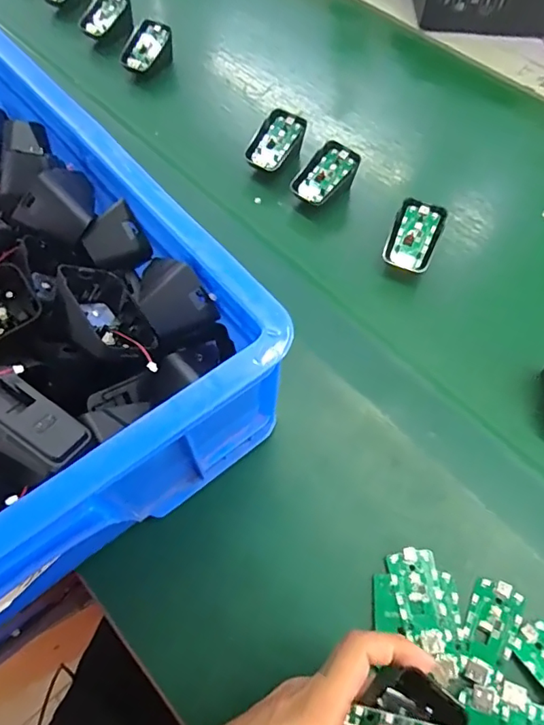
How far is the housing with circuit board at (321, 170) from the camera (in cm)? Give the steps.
Edge pixels: (351, 150), (305, 203)
Real size ~ 7.3 cm
Size in pixels = sqrt((351 - 305)**2 + (203 - 150)**2) = 70 px
Focal length ~ 510 px
Distance from the camera = focal length * real size / size in pixels = 510 * 7.3 / 70 = 53.2 cm
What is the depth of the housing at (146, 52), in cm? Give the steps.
Edge pixels: (147, 19), (147, 77)
Real size ~ 7.2 cm
Size in pixels = 77 - 19 = 58 px
Distance from the camera = focal length * real size / size in pixels = 510 * 7.2 / 58 = 63.3 cm
